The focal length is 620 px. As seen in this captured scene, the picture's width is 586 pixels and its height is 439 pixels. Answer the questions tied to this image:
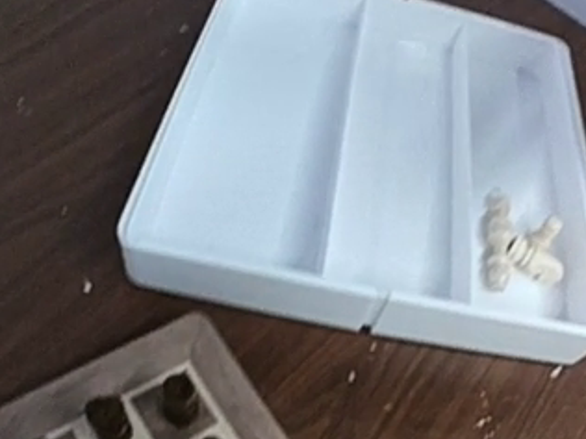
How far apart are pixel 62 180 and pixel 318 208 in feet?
0.522

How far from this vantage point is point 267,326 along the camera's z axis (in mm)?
334

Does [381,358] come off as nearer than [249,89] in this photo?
Yes

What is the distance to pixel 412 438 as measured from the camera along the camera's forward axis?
0.306 metres

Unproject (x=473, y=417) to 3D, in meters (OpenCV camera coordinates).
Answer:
(0.096, 0.108, 0.317)

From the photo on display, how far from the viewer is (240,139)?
402 mm

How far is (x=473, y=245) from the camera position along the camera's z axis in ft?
1.218

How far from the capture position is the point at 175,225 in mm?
359

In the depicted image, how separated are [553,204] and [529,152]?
0.050 m

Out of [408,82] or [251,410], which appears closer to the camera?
[251,410]

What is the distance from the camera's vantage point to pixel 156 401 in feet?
0.908

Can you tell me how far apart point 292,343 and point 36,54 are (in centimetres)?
28.4

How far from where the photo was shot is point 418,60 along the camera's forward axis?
47.5 cm

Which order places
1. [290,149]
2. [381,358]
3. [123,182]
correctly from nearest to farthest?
[381,358] < [123,182] < [290,149]

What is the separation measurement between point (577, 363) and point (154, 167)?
0.273 meters

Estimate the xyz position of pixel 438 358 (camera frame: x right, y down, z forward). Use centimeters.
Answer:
(8.0, 7.8, 33.5)

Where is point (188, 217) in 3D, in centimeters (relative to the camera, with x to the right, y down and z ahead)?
(-6.1, -0.1, 36.3)

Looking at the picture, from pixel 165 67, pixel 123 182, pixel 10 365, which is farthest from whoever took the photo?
pixel 165 67

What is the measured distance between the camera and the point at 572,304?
0.345 m

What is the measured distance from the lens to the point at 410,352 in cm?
33.5

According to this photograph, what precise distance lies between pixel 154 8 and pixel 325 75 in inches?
5.96

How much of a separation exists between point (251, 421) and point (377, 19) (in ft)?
1.043

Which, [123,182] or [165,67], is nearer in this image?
[123,182]
